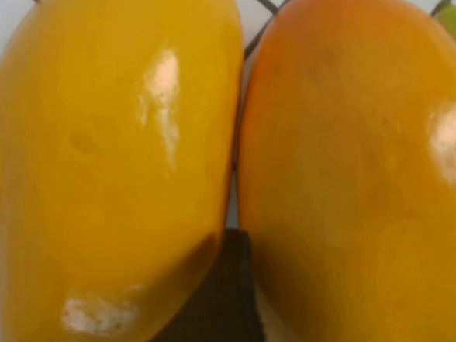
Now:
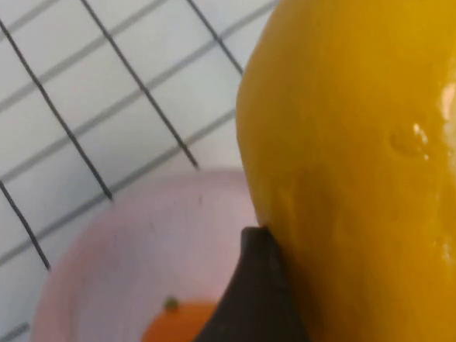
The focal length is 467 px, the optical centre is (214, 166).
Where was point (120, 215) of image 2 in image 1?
out of view
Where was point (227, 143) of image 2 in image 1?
out of view
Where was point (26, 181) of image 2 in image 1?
out of view
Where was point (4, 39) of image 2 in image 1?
out of view
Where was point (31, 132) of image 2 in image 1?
out of view
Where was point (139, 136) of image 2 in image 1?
out of view
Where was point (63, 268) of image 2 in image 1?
out of view
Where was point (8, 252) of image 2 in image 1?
out of view
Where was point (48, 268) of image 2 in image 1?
out of view
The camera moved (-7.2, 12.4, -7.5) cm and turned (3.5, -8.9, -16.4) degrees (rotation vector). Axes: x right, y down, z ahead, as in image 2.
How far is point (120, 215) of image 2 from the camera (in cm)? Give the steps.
Same point in image 1: out of view, so can't triangulate
Estimated depth ≈ 23.2 cm
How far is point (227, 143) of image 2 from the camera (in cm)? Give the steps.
Same point in image 1: out of view, so can't triangulate
Estimated depth ≈ 23.5 cm
